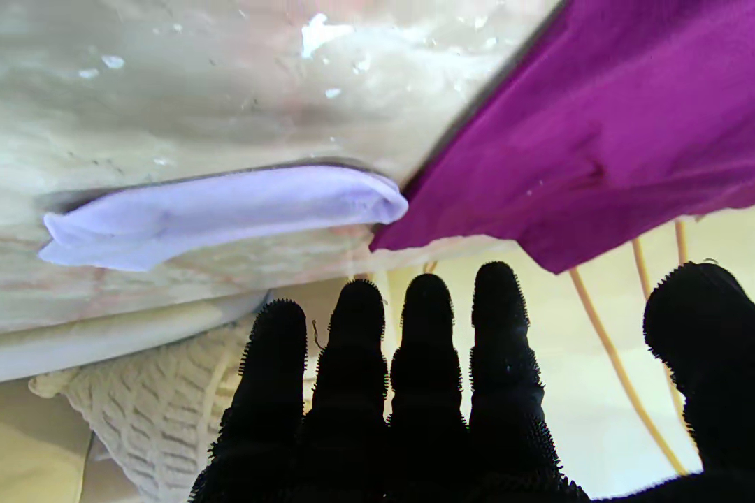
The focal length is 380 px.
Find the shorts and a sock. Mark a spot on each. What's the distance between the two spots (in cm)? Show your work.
Shorts: pixel (646, 133), depth ≈ 19.0 cm
Sock: pixel (219, 209), depth ≈ 19.9 cm
Offset across the image ≈ 22.1 cm
Depth offset = 19.9 - 19.0 = 0.9 cm
Distance = sqrt(offset across the image^2 + depth offset^2) = sqrt(22.1^2 + 0.9^2) = 22.1 cm
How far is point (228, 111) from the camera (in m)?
0.135
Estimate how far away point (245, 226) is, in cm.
22.4
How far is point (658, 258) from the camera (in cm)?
48.7
